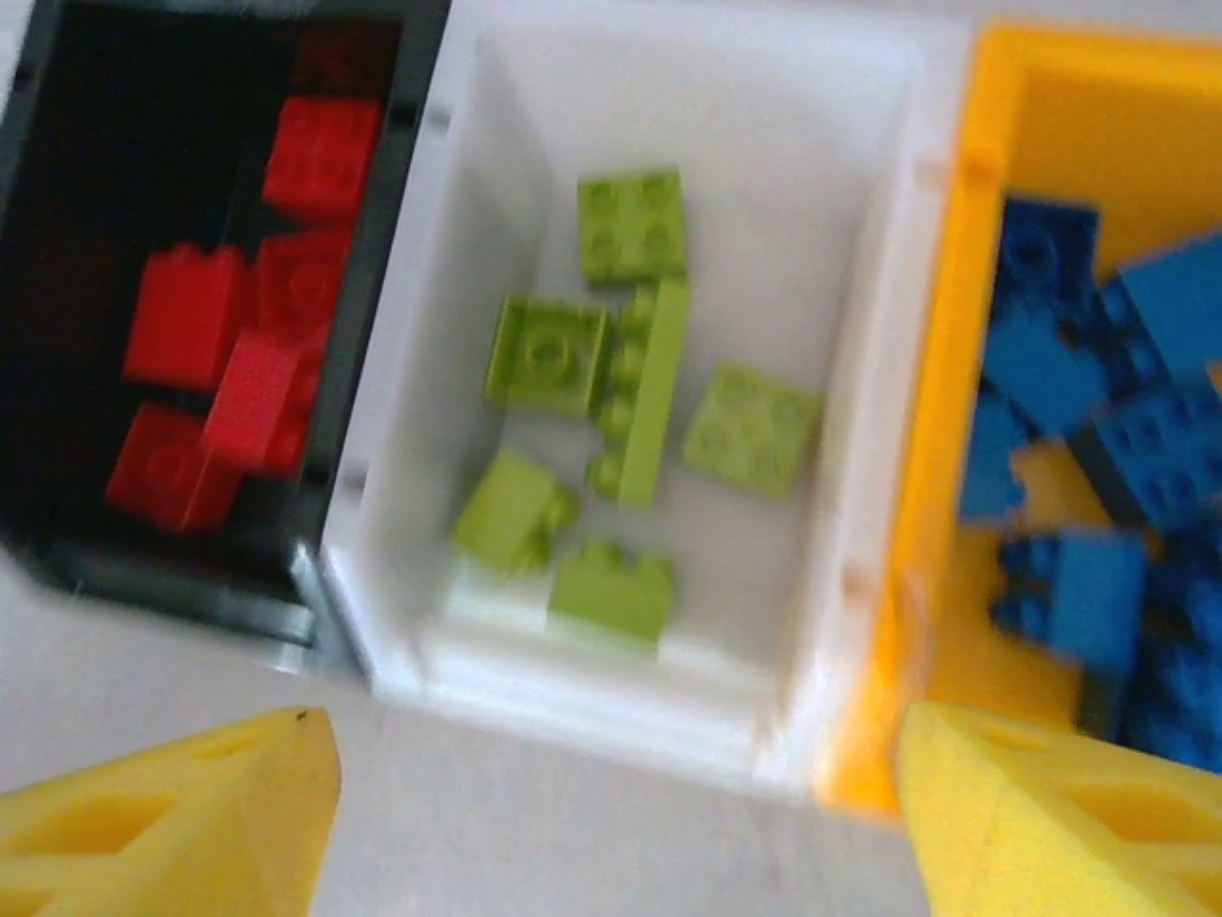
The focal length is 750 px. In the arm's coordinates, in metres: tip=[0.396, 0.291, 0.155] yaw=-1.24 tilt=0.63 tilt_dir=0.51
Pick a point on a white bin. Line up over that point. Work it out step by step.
White bin: at (869, 478)
Where the gripper would land: (668, 656)
Offset right in the image ≈ 0.044 m
Offset up in the image ≈ 0.040 m
Image right, in the arm's axes = (cos(yaw), sin(yaw)) = (cos(-1.24), sin(-1.24)) = (0.325, -0.946)
Image up, in the arm's axes = (-sin(yaw), cos(yaw)) = (0.946, 0.325)
Move = offset right · image right + offset up · image up = 0.044 · (0.325, -0.946) + 0.040 · (0.946, 0.325) = (0.052, -0.029) m
New position = tip + move = (0.396, 0.291) + (0.052, -0.029) = (0.448, 0.262) m
Distance to move = √(0.052² + (-0.029)²) = 0.060 m
Lined up already (within 0.02 m)? 0.060 ≥ 0.02, so no
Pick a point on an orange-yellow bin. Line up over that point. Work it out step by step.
Orange-yellow bin: at (955, 383)
Where the gripper would land: (668, 656)
Offset right in the image ≈ 0.063 m
Offset up in the image ≈ 0.059 m
Image right, in the arm's axes = (cos(yaw), sin(yaw)) = (cos(-1.24), sin(-1.24)) = (0.325, -0.946)
Image up, in the arm's axes = (-sin(yaw), cos(yaw)) = (0.946, 0.325)
Move = offset right · image right + offset up · image up = 0.063 · (0.325, -0.946) + 0.059 · (0.946, 0.325) = (0.076, -0.040) m
New position = tip + move = (0.396, 0.291) + (0.076, -0.040) = (0.472, 0.251) m
Distance to move = √(0.076² + (-0.040)²) = 0.086 m
Lined up already (within 0.02 m)? 0.086 ≥ 0.02, so no
